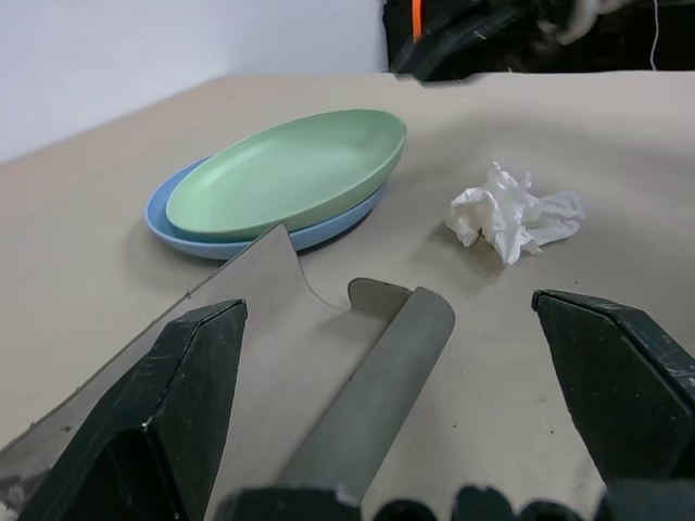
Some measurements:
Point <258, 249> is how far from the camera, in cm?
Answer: 21.0 centimetres or so.
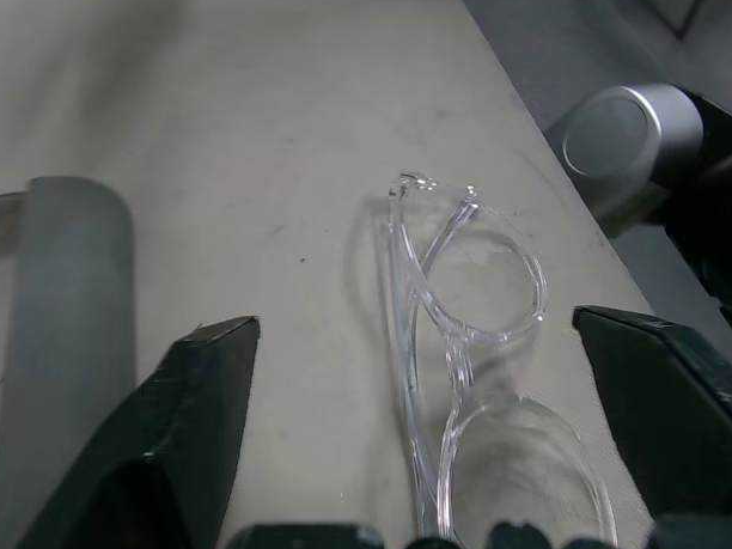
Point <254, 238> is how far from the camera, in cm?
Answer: 14.8 centimetres or so.
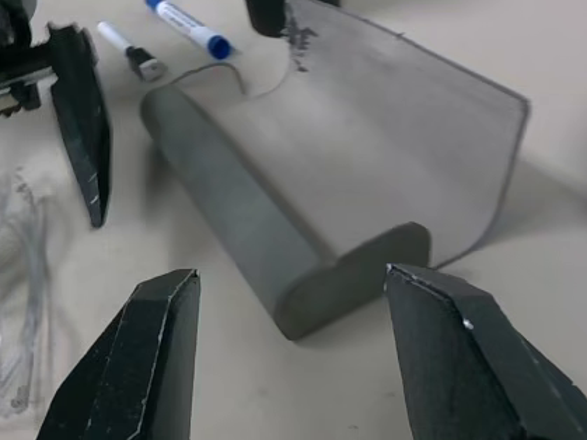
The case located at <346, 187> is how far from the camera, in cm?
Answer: 22.0 centimetres or so.
